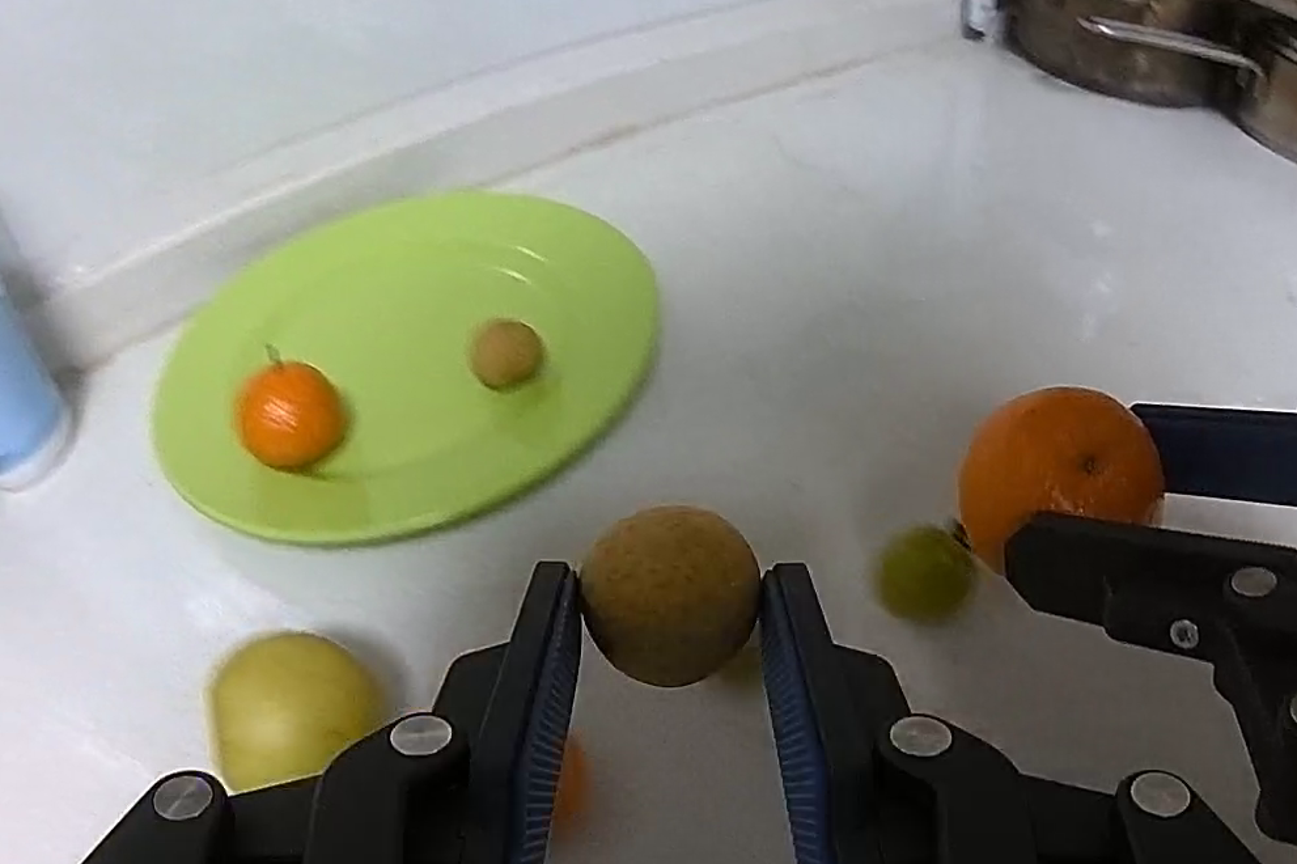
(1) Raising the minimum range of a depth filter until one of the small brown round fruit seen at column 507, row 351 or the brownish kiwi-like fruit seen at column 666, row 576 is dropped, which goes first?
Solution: the brownish kiwi-like fruit
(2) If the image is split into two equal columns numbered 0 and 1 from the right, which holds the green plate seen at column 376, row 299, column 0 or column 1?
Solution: column 1
